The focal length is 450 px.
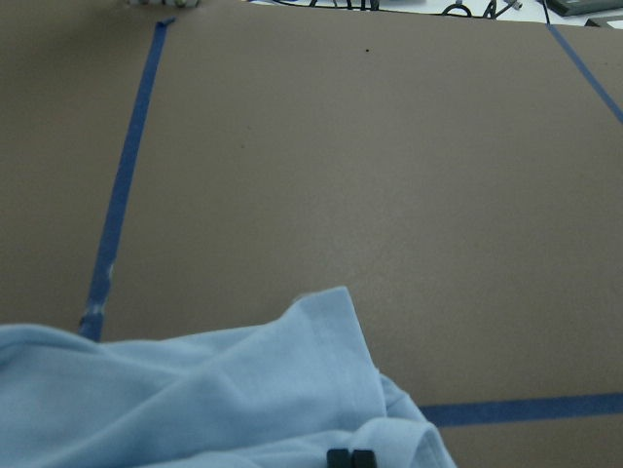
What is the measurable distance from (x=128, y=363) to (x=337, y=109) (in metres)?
0.24

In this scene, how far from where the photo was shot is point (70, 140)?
0.30 m

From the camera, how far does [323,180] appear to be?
303 millimetres

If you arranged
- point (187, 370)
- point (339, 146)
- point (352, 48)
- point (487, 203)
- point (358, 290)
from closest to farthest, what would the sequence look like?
point (187, 370)
point (358, 290)
point (487, 203)
point (339, 146)
point (352, 48)

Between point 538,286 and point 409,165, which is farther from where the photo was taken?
point 409,165

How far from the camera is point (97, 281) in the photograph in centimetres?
23.6

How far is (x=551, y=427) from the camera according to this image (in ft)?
0.70

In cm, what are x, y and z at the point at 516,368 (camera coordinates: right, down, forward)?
(10.5, 7.0, 23.1)

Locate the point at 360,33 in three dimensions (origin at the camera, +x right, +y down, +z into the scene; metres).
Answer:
(0.047, -0.193, 0.438)

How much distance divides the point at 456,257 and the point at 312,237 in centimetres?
8.8

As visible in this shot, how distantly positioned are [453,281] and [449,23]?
331 millimetres

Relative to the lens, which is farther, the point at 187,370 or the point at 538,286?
the point at 538,286

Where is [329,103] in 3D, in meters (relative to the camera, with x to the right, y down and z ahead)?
(0.013, -0.103, 0.359)

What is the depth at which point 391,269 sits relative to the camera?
0.860 ft

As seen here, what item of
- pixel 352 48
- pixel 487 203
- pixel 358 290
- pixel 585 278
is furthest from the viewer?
pixel 352 48

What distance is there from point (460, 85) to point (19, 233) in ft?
1.16

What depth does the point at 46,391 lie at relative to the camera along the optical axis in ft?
0.63

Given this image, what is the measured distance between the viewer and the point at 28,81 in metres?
0.34

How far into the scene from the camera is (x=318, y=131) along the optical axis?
336mm

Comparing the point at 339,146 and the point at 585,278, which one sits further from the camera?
the point at 339,146

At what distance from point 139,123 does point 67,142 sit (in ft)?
0.16

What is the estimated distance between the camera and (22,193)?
267 mm
